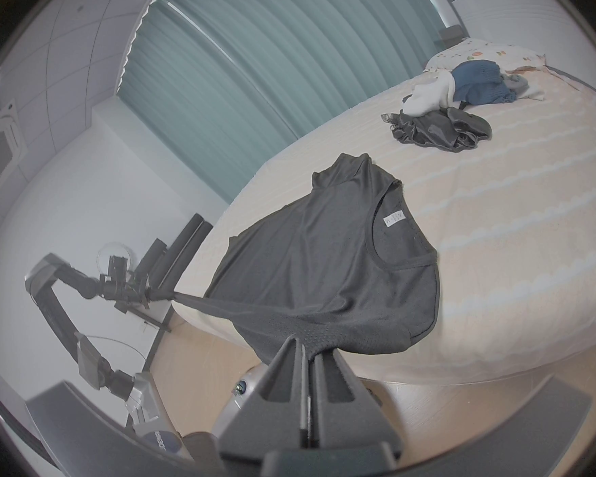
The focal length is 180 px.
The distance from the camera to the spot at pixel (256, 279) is 39.0cm.
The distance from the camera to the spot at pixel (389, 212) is 26.8cm.
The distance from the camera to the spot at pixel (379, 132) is 50.5cm.
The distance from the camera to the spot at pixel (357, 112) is 88.4cm.
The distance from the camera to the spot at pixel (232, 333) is 40.5cm.
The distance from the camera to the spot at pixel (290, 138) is 170.2cm.
